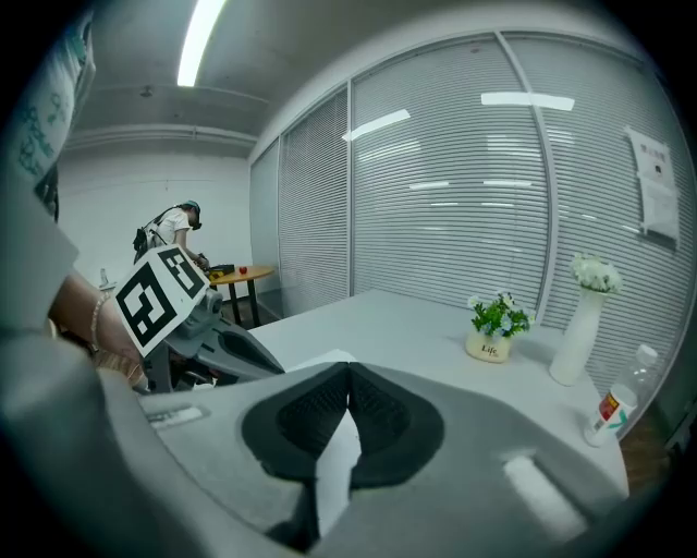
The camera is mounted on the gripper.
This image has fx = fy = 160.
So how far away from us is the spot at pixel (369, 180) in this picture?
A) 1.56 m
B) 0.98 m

B

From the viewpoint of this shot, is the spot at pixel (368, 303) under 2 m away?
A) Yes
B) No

A

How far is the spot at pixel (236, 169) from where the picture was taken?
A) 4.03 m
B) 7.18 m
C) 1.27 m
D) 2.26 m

D

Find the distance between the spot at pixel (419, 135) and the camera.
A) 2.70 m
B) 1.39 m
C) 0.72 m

C

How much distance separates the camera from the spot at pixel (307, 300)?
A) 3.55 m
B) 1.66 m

B

